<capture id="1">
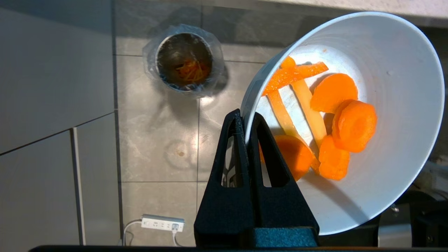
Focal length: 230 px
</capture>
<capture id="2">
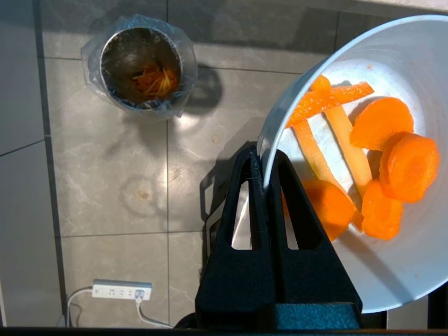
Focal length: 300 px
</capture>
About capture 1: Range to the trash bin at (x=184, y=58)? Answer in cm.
94.9 cm.
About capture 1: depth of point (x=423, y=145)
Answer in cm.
It's 13.5 cm away.
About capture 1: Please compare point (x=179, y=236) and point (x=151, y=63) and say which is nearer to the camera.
Point (x=151, y=63) sits closer.
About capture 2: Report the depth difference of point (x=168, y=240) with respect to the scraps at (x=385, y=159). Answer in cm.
Point (x=168, y=240) sits 101.5 cm further back.
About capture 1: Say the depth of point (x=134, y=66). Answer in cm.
It's 98.9 cm away.
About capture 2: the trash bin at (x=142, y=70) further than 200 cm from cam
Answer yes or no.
no
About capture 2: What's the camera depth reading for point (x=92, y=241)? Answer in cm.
Roughly 109.7 cm.
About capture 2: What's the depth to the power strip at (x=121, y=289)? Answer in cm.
112.5 cm.
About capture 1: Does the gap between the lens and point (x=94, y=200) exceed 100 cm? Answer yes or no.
no
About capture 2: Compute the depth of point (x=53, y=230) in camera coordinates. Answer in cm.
Maybe 96.1 cm.
